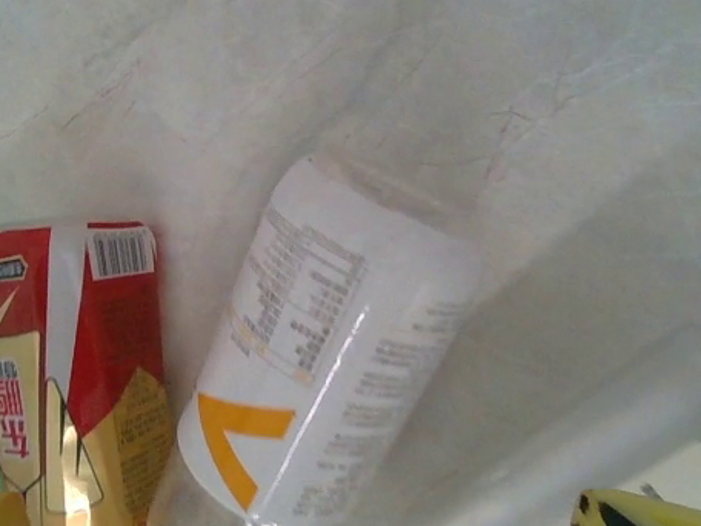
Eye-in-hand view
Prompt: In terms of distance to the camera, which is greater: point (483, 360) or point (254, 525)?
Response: Point (483, 360).

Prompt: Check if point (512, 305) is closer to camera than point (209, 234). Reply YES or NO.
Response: YES.

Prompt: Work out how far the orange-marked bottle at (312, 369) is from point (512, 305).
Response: About 79 mm.

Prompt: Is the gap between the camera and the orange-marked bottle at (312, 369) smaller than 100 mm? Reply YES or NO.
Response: NO.

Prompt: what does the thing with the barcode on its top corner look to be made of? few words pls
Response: printed carton, likely coated paperboard

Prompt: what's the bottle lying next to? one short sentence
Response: The bottle is next to a red and gold carton on its left.

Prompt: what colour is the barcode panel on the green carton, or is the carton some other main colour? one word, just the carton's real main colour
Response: Red

